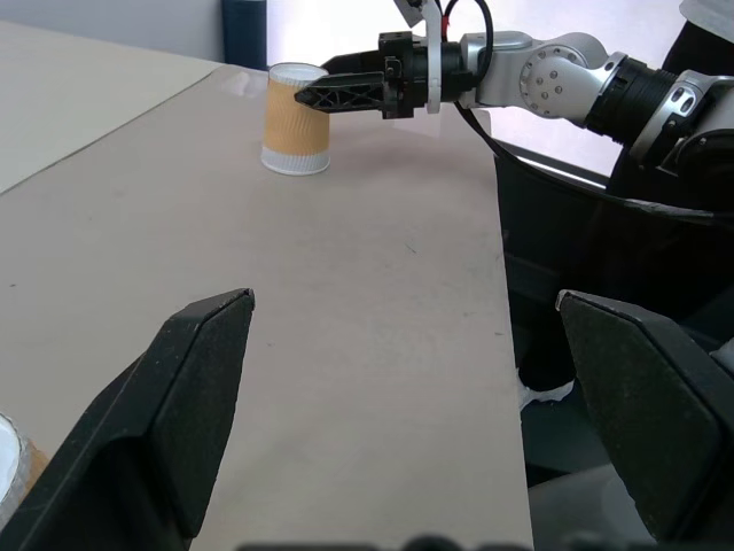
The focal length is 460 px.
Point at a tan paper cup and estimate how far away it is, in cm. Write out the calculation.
Pixel: (296, 131)
Edges: (295, 63), (295, 175)
Size in pixels = 175 - 63 = 112 px
Physical size ≈ 9.9 cm
Depth = focal length × physical size / size in pixels = 460 × 9.9 / 112 = 40.7 cm
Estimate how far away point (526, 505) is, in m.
0.208
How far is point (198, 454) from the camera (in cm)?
7.1
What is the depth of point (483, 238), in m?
0.382
